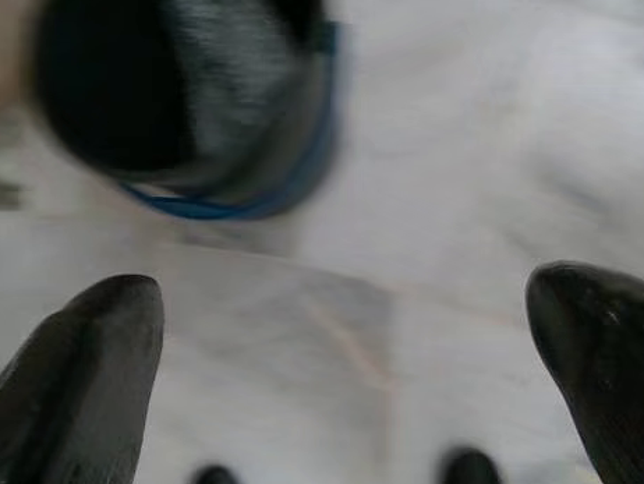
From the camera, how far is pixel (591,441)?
Maybe 3 inches.
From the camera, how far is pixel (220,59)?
25 inches, roughly.
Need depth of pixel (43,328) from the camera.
Roughly 3 inches from the viewpoint.
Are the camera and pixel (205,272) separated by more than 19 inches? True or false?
True
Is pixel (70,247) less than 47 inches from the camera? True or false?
True
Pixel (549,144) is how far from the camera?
27 inches or so.
